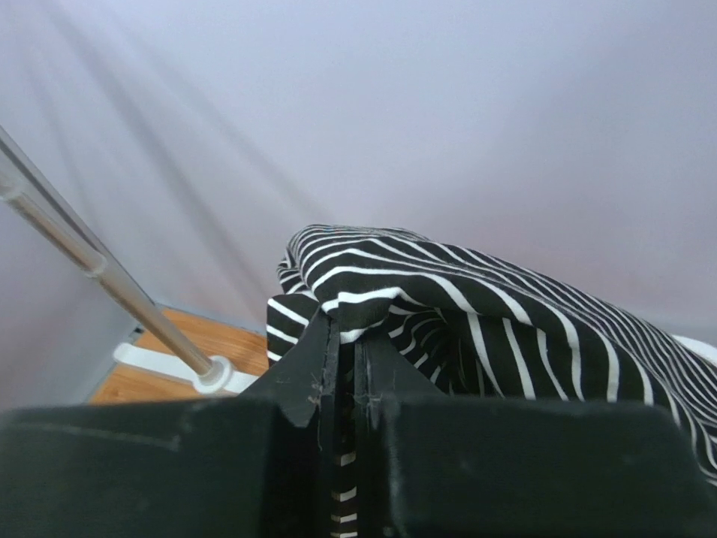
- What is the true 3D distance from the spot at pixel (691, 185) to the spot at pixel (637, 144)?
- 43 millimetres
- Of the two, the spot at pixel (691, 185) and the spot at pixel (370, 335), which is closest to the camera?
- the spot at pixel (370, 335)
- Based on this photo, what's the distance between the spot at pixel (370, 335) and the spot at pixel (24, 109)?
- 597 millimetres
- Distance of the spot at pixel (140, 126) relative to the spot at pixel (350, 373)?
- 449 millimetres
